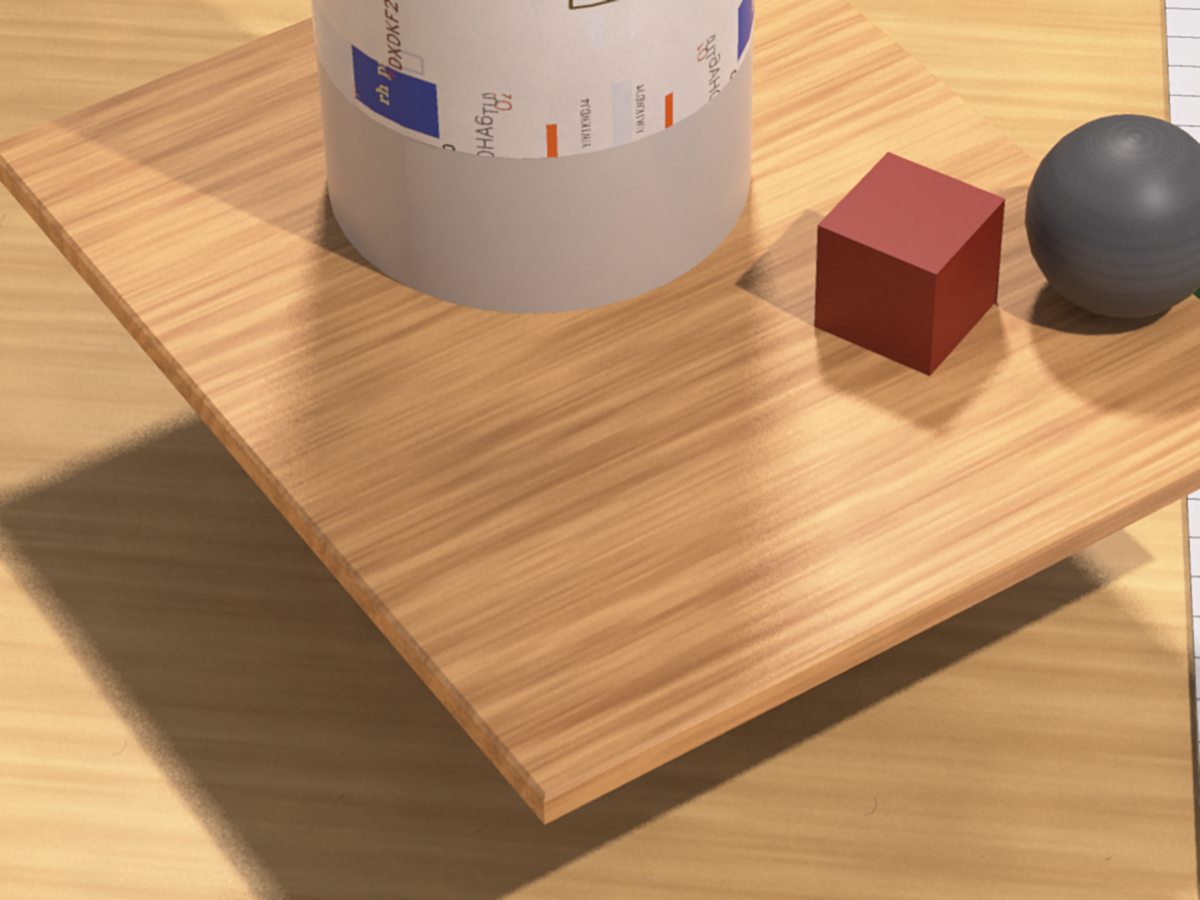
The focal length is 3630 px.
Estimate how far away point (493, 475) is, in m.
0.69
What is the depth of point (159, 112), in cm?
77.1
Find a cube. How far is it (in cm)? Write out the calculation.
Pixel: (908, 263)
Edge pixels: (871, 351), (942, 173)
Apparent size = √((942 - 871)² + (351 - 173)²) = 192 px
Real size ≈ 3.7 cm
Depth = focal length · real size / apparent size = 3630 · 3.7 / 192 = 70.0 cm
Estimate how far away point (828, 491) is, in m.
0.69
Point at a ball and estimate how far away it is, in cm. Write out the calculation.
Pixel: (1119, 215)
Edge pixels: (1112, 115), (1112, 316)
Apparent size = 316 - 115 = 201 px
Real size ≈ 3.9 cm
Depth = focal length · real size / apparent size = 3630 · 3.9 / 201 = 70.4 cm
